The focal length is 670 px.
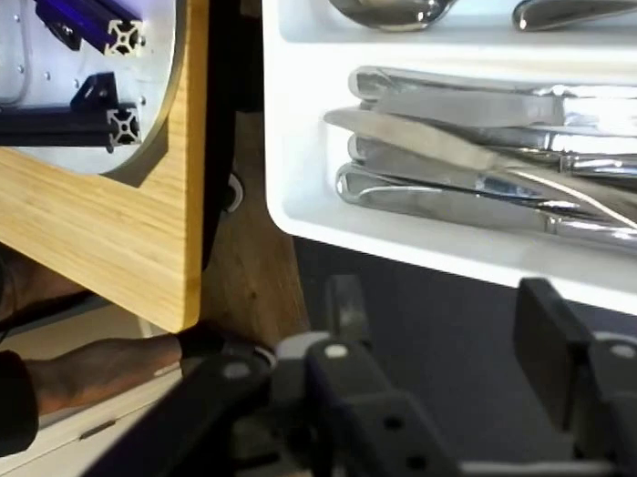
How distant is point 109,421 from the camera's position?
1.65 m

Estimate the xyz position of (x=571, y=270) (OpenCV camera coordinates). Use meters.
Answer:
(0.106, 0.014, 0.279)

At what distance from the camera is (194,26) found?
44.1cm

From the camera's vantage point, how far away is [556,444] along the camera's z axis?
0.34 metres

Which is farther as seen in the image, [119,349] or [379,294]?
[119,349]

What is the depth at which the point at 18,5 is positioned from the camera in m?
0.54

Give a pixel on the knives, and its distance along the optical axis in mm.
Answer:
[610,166], 284 mm

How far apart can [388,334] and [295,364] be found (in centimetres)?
26.9

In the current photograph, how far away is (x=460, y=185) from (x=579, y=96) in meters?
0.07

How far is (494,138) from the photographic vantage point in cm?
31.4

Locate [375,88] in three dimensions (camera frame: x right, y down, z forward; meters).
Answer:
(0.029, -0.075, 0.338)

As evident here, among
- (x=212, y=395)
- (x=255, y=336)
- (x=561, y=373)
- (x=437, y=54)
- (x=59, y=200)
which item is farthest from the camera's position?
(x=255, y=336)

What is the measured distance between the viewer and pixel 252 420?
11.3cm

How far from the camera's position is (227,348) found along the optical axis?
1575 millimetres

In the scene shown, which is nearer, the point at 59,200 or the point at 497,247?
the point at 497,247

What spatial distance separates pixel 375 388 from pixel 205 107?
1.258 ft

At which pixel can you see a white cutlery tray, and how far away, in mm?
(293, 159), 367 mm

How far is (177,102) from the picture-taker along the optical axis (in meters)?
0.46

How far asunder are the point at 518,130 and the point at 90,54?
0.33 meters
